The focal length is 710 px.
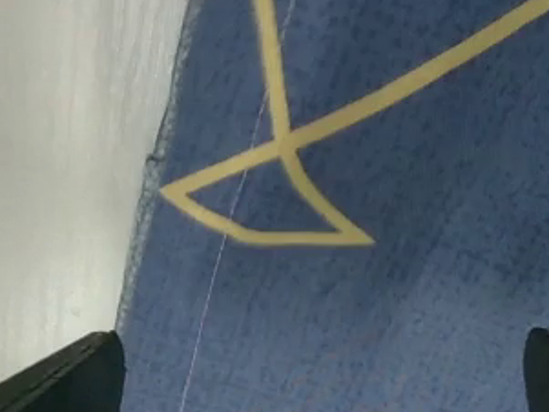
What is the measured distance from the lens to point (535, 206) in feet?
0.495

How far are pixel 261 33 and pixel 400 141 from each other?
1.43 inches

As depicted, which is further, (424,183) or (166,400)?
(166,400)

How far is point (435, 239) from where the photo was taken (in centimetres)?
15.9

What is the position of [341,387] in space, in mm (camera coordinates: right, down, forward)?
(18, 47, 183)

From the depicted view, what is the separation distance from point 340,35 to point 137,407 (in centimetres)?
11.8

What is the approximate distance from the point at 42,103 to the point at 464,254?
10.1 cm

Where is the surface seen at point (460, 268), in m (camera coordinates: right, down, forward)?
(0.043, 0.015, 0.161)

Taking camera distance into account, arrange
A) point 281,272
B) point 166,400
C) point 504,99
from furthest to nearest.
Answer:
point 166,400 > point 281,272 > point 504,99

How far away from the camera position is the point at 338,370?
7.11 inches

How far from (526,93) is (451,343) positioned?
63 mm

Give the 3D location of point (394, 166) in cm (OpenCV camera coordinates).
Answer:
(2.6, -0.8, 15.4)

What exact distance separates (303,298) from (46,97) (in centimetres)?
7.5

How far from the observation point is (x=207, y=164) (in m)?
0.163

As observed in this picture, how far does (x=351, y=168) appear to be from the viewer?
0.156m

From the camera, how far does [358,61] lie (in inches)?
5.76

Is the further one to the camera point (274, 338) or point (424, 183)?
point (274, 338)

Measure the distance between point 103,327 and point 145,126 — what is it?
59mm

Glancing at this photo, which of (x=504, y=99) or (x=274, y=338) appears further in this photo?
(x=274, y=338)

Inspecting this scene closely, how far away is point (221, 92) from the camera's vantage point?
0.155 m

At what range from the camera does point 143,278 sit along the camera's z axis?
0.181 metres

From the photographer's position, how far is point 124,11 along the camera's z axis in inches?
6.00

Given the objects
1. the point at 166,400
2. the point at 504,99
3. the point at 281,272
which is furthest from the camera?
the point at 166,400
